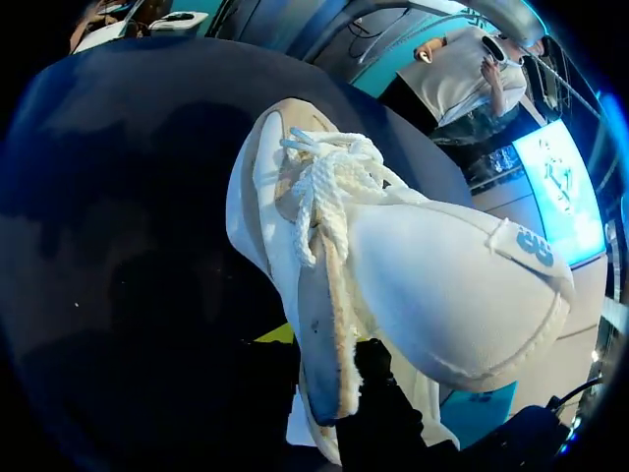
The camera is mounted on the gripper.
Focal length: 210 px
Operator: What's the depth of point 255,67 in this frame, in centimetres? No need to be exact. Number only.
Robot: 21
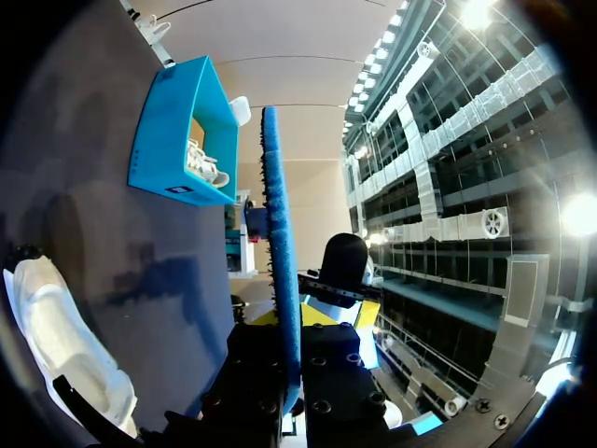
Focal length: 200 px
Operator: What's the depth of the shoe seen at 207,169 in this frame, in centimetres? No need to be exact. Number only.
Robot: 45
